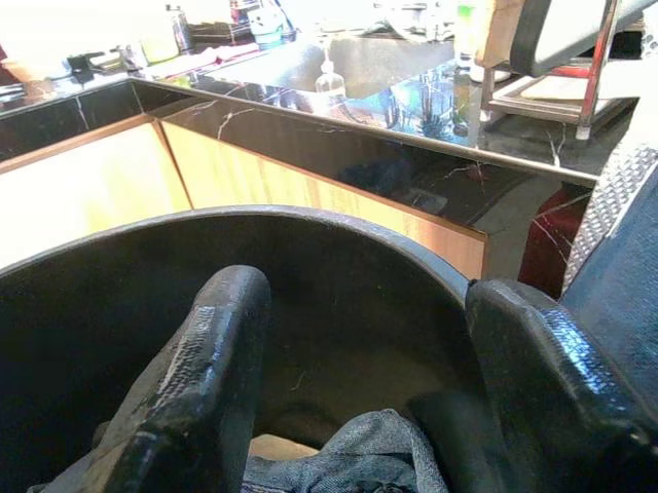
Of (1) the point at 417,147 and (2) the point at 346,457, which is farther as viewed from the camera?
(1) the point at 417,147

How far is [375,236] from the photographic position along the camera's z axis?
0.600 ft

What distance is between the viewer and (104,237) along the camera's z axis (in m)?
0.22

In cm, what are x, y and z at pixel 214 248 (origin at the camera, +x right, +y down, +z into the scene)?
(-6.3, 0.2, 22.3)

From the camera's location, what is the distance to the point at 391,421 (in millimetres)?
223

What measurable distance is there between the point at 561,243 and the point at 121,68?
1308mm

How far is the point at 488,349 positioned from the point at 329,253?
0.397 feet

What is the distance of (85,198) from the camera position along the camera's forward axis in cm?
118.5

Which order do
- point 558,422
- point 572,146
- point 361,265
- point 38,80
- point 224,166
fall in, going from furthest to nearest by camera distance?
point 38,80 > point 224,166 > point 572,146 > point 361,265 > point 558,422

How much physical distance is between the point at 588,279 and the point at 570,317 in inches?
13.06

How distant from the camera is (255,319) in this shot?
8.4 cm

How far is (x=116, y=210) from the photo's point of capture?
1.25m

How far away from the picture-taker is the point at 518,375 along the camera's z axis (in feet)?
0.25

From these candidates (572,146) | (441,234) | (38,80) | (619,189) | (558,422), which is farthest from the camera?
(38,80)

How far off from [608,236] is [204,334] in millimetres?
357

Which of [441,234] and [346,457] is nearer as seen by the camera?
[346,457]

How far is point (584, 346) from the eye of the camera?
0.215ft

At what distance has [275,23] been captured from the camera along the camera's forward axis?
1226 millimetres

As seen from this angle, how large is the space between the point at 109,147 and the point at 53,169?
15.0 centimetres

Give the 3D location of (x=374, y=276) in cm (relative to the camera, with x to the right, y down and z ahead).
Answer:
(1.9, 1.5, 19.7)

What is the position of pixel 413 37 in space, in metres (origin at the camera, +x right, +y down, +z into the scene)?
(0.187, -0.484, 0.972)

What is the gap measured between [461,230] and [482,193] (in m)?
0.07

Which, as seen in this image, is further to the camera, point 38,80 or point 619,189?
point 38,80
